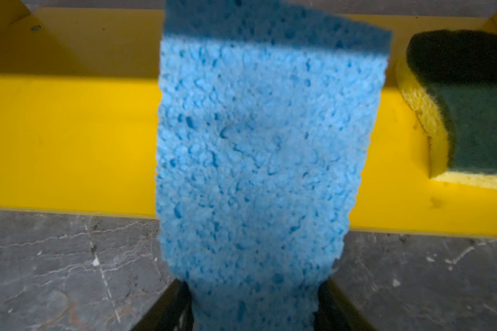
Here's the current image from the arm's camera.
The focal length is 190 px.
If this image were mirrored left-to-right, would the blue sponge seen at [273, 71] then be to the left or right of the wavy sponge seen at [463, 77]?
right
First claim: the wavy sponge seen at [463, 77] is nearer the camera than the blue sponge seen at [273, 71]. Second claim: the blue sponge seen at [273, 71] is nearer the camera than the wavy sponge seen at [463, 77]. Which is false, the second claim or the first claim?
the first claim
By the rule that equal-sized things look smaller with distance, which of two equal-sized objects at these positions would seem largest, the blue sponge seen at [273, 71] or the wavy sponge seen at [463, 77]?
the blue sponge
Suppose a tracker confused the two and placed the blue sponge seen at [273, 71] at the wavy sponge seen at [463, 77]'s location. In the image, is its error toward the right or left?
right
